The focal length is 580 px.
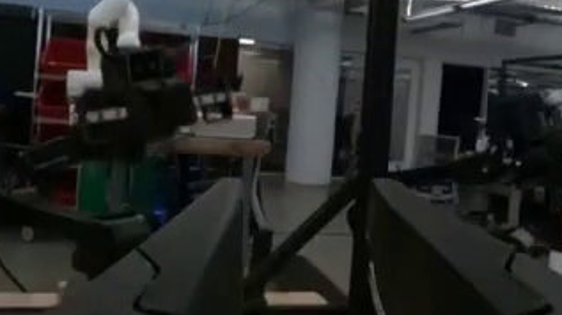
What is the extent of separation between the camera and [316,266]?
366.7 centimetres

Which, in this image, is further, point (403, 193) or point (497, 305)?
point (403, 193)

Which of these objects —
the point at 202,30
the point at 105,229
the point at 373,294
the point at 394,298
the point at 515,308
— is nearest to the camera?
the point at 515,308

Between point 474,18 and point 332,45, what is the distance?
1344 millimetres

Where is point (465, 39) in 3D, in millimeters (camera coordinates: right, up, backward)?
(1698, 1093, -5266)

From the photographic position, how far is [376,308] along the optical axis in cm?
84.9

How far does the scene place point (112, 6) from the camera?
251.3cm

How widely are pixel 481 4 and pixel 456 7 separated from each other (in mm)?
240

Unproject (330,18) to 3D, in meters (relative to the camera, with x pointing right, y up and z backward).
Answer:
(0.461, 1.303, -5.292)

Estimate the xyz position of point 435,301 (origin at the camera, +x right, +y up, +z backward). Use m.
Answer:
(0.021, -0.019, -0.079)

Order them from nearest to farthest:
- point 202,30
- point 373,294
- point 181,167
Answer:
1. point 373,294
2. point 181,167
3. point 202,30

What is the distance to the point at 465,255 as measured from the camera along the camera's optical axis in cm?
7.5

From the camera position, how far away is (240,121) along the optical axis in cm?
261.3

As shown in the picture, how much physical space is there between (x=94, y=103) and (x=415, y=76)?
4.793 meters

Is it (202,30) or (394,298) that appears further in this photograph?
(202,30)

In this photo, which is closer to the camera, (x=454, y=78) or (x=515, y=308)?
(x=515, y=308)

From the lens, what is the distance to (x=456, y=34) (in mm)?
5250

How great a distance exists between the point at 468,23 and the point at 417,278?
5.614 metres

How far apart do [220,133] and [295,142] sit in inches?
106.11

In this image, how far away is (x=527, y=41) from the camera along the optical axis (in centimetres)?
536.4

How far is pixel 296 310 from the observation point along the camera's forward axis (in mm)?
885

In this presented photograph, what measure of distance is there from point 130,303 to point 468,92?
18.068 feet

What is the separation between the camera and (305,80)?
5247mm
